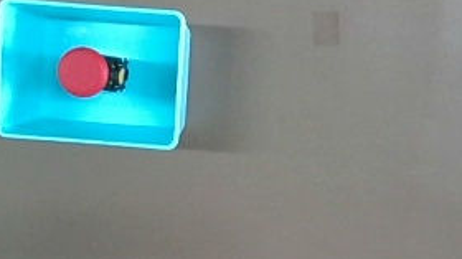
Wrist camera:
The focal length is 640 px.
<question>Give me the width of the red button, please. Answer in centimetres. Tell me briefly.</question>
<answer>3.8 cm</answer>
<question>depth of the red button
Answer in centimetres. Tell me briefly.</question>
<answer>Approximately 49.2 cm.</answer>
